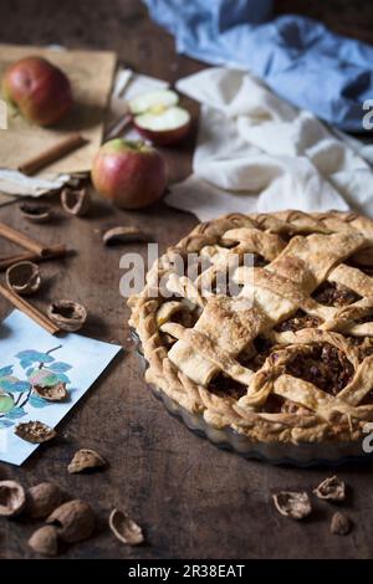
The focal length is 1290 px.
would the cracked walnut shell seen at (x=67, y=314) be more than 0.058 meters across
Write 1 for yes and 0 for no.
0

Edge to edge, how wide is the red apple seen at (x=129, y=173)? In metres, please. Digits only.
0.07

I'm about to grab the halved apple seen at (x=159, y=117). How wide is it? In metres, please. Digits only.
0.07

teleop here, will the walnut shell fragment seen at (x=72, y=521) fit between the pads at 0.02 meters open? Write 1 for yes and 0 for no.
0

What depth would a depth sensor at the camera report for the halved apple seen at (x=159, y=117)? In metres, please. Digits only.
1.35

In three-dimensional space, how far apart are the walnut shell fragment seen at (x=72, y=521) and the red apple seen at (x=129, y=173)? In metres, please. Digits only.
0.40

